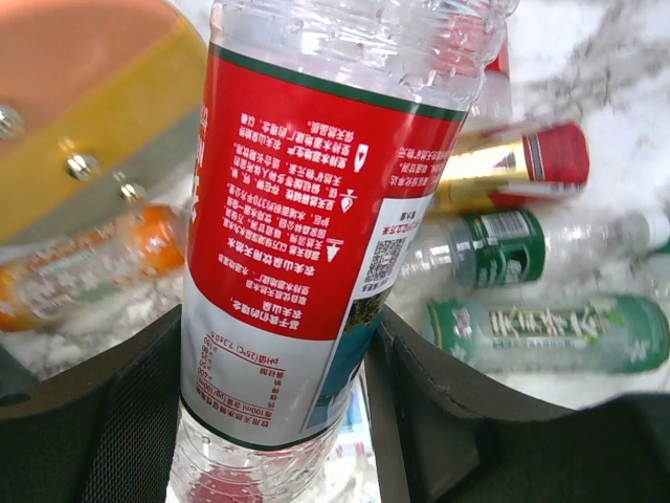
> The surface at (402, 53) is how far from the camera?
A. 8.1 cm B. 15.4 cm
A. 8.1 cm
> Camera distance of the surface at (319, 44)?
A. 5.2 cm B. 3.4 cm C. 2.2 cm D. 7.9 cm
D. 7.9 cm
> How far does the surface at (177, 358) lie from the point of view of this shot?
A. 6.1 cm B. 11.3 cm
B. 11.3 cm
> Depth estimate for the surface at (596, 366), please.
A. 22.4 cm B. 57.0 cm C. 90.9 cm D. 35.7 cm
D. 35.7 cm
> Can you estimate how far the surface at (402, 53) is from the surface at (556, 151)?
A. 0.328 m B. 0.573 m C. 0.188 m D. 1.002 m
A. 0.328 m
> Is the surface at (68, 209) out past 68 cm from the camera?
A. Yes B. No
B. No
